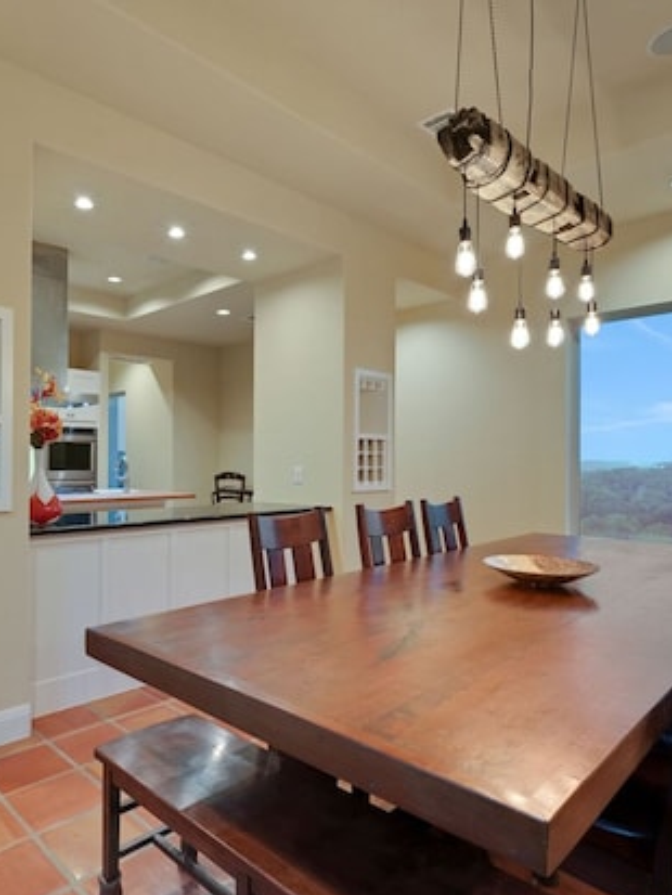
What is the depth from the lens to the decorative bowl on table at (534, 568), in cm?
203.6
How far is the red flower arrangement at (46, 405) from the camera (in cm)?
290.6
